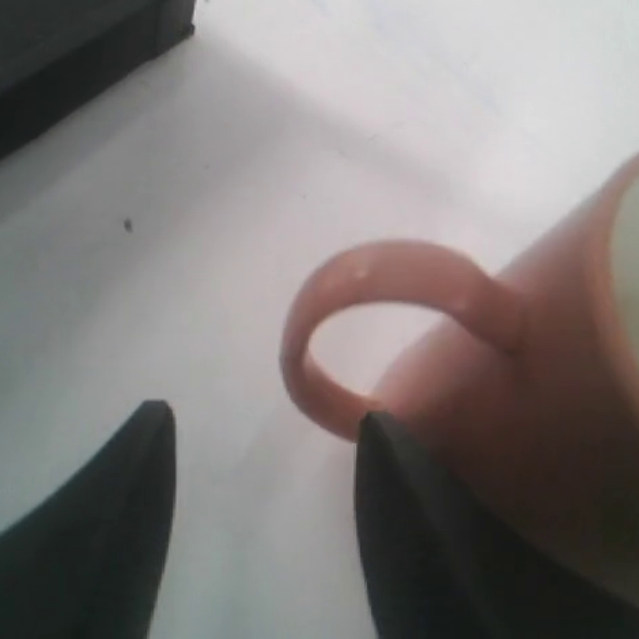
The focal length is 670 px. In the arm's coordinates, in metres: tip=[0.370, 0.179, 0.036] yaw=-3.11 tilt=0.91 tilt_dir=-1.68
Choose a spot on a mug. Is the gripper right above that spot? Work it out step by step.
Mug: pixel (558, 386)
Going straight down, the gripper lands at: (238, 511)
Error right in the image ≈ 0.031 m
Error up in the image ≈ 0.000 m
Image right, in the arm's axes = (cos(yaw), sin(yaw)) = (cos(-3.11), sin(-3.11)) = (-1.000, -0.032)
Image up, in the arm's axes = (-sin(yaw), cos(yaw)) = (0.032, -1.000)
Move = error right × image right + error up × image up = 0.031 × (-1.000, -0.032) + 0.000 × (0.032, -1.000) = (-0.031, -0.001) m
New position = tip + move = (0.370, 0.179) + (-0.031, -0.001) = (0.339, 0.178) m
Length of the move = √((-0.031)² + (-0.001)²) = 0.031 m
Lined up (within 0.02 m)? 0.031 ≥ 0.02, so no
